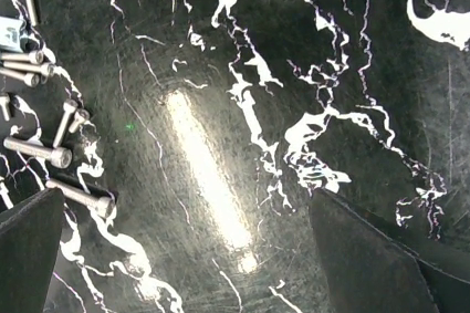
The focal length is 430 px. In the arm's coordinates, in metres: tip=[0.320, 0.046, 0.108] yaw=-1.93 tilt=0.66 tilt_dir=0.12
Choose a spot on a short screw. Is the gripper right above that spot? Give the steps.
Short screw: pixel (101, 204)
Going straight down, the gripper lands at: (246, 128)
Gap right in the picture: about -0.091 m
Gap up in the picture: about -0.054 m
Picture right, in the arm's axes = (cos(yaw), sin(yaw)) = (cos(-1.93), sin(-1.93)) = (-0.352, -0.936)
Picture up, in the arm's axes = (-sin(yaw), cos(yaw)) = (0.936, -0.352)
Move = gap right * picture right + gap up * picture up = -0.091 * (-0.352, -0.936) + (-0.054) * (0.936, -0.352) = (-0.019, 0.104) m
Target = tip + move = (0.320, 0.046) + (-0.019, 0.104) = (0.301, 0.150) m
Distance to move = sqrt((-0.019)^2 + 0.104^2) = 0.106 m
Lined up (within 0.02 m)? 0.106 >= 0.02, so no
